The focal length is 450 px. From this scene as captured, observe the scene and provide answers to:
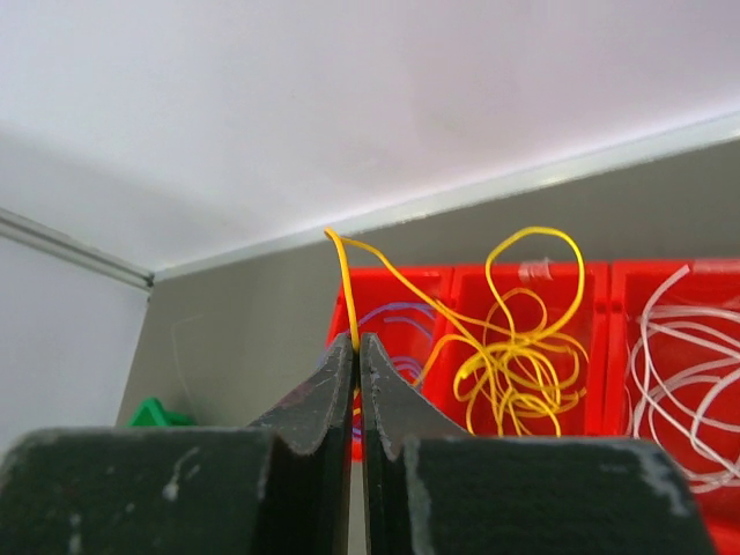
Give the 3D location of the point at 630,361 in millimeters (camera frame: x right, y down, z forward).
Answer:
(181, 56, 312)

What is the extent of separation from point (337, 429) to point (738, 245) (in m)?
0.401

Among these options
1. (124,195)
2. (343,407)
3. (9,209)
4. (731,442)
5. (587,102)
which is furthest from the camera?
(9,209)

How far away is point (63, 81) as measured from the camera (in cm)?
44.5

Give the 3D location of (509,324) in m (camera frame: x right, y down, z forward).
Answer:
(0.123, 0.038, 0.400)

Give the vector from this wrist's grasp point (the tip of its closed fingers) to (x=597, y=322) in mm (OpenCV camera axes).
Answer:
(160, 8, 160)

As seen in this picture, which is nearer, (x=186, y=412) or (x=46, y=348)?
(x=186, y=412)

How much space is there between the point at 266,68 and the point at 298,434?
1.336 feet

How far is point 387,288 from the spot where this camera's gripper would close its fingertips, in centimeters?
30.2

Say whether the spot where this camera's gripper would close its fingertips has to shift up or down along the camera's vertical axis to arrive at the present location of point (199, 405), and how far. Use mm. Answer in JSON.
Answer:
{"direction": "down", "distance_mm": 151}

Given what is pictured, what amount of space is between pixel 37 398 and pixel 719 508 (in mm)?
862

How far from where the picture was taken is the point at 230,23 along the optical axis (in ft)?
1.213

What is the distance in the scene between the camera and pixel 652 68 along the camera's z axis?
368 millimetres

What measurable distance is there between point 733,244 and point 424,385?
0.870 feet

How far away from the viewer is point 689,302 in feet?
1.073

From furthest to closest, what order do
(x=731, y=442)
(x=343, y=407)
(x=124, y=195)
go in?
(x=124, y=195) → (x=731, y=442) → (x=343, y=407)

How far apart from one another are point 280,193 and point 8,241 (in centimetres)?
47.1

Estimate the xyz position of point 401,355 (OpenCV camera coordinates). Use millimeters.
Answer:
(33, 77, 469)

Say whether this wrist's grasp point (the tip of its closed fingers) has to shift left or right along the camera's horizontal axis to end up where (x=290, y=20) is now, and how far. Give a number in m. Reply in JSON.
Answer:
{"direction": "left", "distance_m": 0.060}

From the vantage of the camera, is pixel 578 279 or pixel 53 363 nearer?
pixel 578 279

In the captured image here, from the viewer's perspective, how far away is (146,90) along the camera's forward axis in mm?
445

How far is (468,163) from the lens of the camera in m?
0.493

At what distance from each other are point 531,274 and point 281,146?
306mm

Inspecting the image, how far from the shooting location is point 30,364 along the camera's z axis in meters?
0.708

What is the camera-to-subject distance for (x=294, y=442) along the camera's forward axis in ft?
0.219

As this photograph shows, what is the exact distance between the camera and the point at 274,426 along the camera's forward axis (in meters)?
0.076
